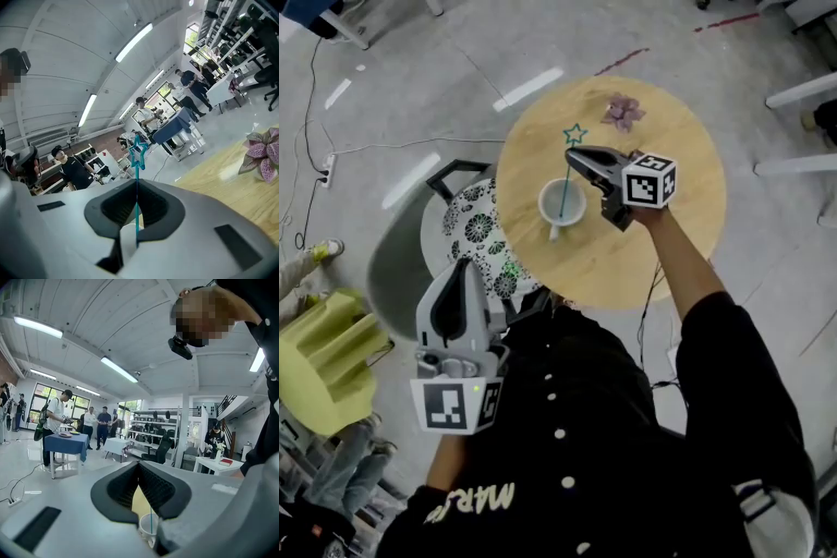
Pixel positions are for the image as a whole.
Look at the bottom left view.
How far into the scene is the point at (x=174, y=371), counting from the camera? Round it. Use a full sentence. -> As far as I can tell, the point at (x=174, y=371) is 7 feet from the camera.
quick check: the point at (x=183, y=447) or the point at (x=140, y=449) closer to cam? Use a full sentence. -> Between the point at (x=183, y=447) and the point at (x=140, y=449), the one more in the foreground is the point at (x=183, y=447).
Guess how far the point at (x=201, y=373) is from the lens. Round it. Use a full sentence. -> The camera depth at the point at (x=201, y=373) is 6 feet.
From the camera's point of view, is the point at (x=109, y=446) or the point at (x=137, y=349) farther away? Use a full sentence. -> Looking at the point at (x=137, y=349) and the point at (x=109, y=446), the one further back is the point at (x=109, y=446).
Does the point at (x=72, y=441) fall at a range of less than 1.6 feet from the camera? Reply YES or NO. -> NO
